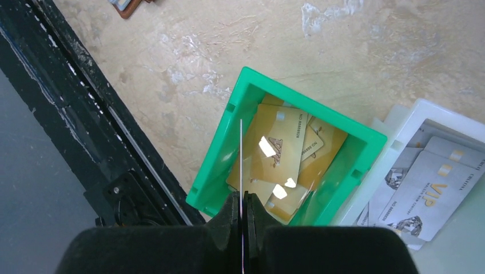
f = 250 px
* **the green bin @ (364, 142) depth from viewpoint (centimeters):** 18.8
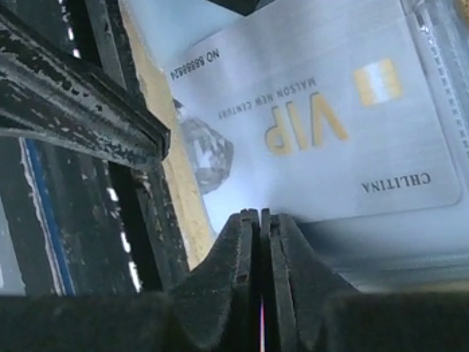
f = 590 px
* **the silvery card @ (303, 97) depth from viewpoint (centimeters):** 14.0
